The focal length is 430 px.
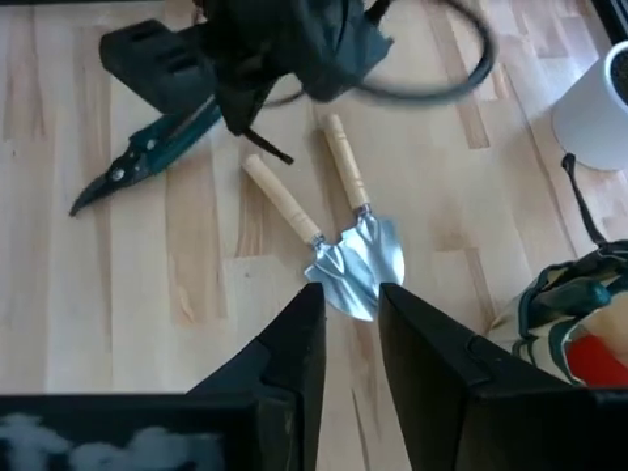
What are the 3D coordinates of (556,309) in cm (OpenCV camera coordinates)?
(13.2, 4.0, 22.7)

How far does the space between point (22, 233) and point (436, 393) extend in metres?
0.370

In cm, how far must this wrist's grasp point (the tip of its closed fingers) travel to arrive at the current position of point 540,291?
19.1

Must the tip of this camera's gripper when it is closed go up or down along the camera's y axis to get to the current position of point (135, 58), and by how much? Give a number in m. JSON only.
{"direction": "up", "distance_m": 0.103}

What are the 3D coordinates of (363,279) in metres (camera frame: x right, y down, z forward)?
(0.041, 0.036, 0.351)

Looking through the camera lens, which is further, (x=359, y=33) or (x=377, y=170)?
(x=377, y=170)

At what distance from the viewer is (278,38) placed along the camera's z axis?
9.05 inches

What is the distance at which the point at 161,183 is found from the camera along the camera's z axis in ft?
1.194

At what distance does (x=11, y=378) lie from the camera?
1.004 ft

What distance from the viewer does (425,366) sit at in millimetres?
75

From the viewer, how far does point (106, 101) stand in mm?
384

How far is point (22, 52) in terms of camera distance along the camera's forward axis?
39.2 centimetres

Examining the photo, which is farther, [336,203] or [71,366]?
[336,203]

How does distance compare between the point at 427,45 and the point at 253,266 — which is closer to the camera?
the point at 253,266

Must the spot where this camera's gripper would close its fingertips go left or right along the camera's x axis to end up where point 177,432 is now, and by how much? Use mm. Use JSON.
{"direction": "left", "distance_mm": 23}

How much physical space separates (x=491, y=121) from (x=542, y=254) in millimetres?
140

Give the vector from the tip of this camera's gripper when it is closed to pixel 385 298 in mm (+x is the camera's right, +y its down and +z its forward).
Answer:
(4, -3, -11)

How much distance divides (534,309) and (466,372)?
211mm

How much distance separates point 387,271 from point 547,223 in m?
0.162

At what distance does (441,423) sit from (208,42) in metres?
0.222

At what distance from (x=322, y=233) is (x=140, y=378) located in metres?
0.178

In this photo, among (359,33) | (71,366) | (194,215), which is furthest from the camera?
(194,215)

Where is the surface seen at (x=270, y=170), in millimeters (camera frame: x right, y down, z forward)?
(-38, -57, 377)

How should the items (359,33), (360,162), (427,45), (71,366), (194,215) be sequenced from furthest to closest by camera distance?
(427,45) → (360,162) → (194,215) → (71,366) → (359,33)

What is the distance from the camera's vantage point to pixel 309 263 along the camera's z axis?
0.354m

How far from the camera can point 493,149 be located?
40.7 cm

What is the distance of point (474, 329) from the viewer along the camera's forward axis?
13.75 inches
